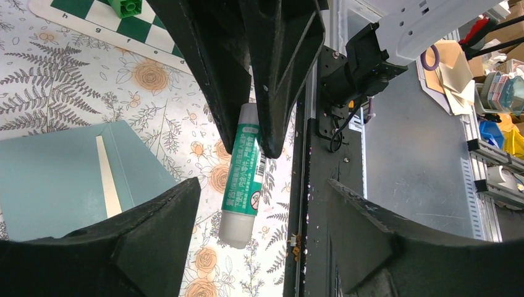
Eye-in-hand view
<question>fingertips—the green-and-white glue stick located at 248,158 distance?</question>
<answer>~1.8 cm</answer>
